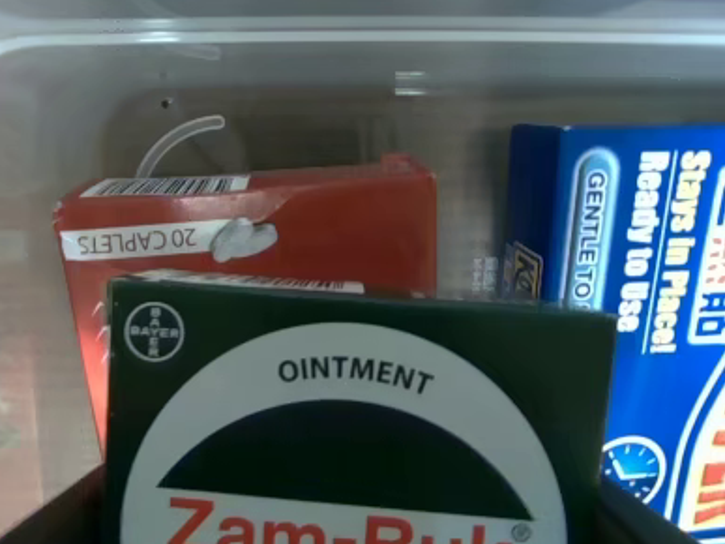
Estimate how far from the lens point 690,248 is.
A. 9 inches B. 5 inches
B. 5 inches
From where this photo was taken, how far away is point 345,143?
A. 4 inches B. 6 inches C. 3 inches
B. 6 inches
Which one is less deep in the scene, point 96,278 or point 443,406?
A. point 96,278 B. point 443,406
B. point 443,406
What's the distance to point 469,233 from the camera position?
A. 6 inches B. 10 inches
A. 6 inches
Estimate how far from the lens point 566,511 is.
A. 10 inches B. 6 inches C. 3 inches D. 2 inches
C. 3 inches
